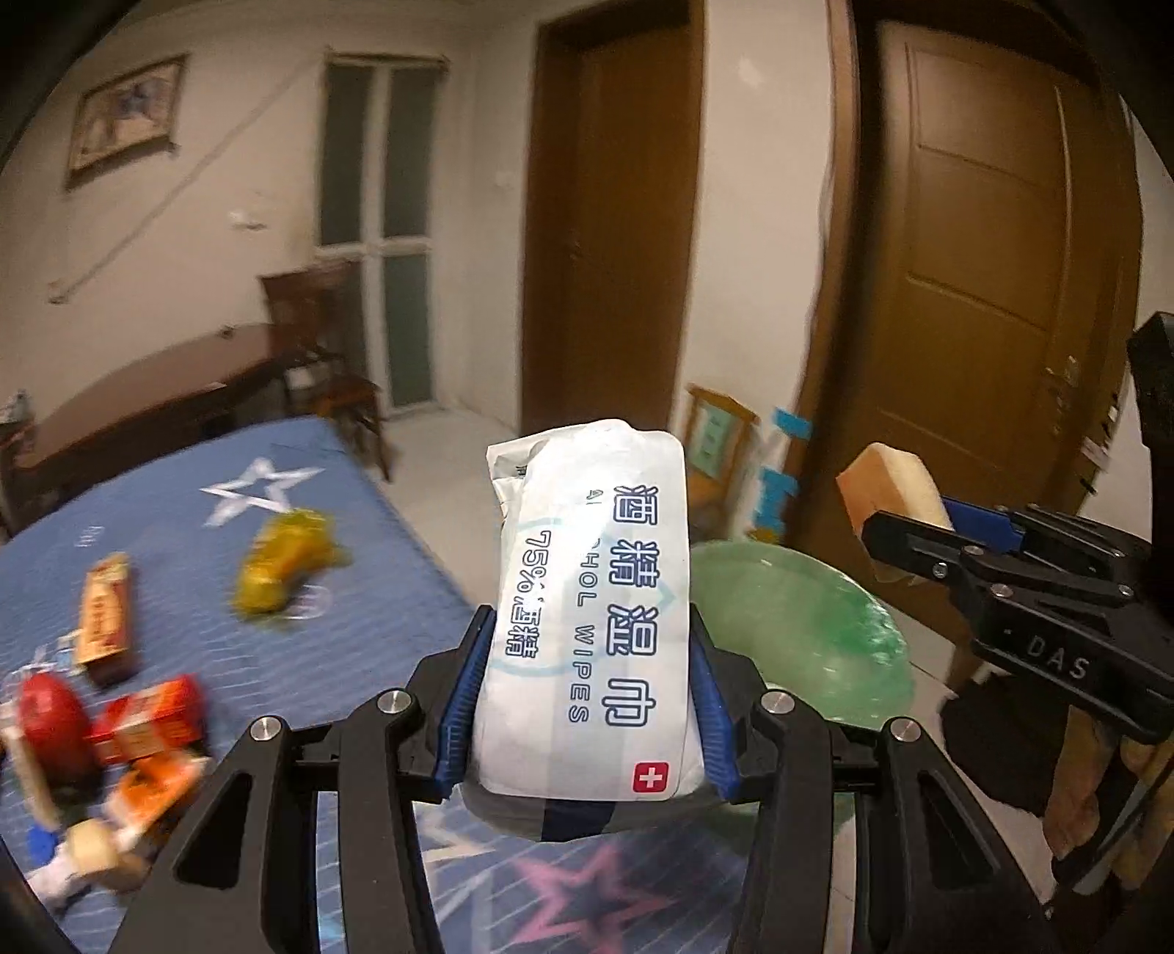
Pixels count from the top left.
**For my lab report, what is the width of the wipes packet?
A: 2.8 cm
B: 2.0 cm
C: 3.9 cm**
C

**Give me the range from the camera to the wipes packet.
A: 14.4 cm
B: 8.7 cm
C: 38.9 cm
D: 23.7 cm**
B

